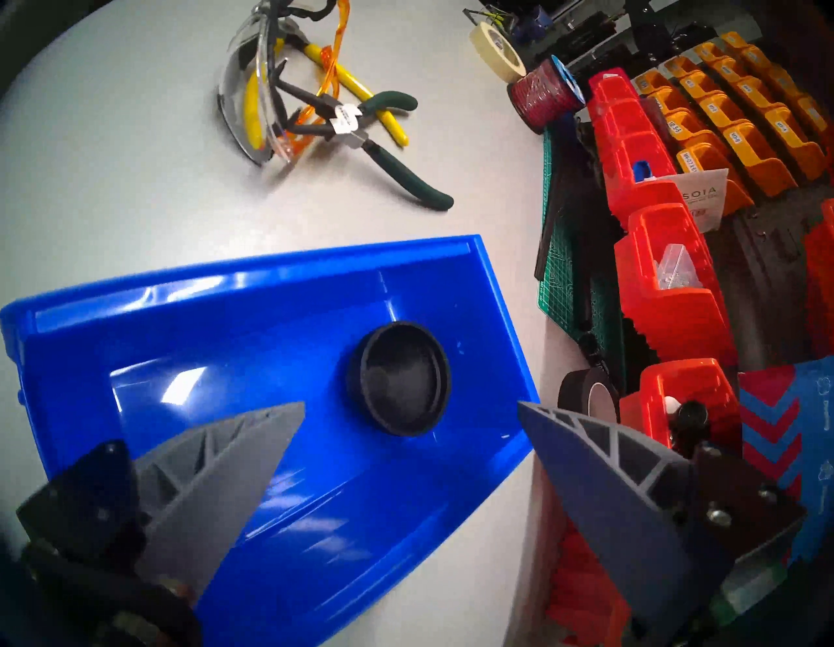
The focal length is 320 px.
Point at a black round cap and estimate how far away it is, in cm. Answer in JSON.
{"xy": [399, 377], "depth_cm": 16.7}
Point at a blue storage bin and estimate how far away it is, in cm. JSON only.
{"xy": [252, 289], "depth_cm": 8.8}
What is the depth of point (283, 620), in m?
0.07
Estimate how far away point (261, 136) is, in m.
0.16
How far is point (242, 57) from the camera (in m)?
0.15
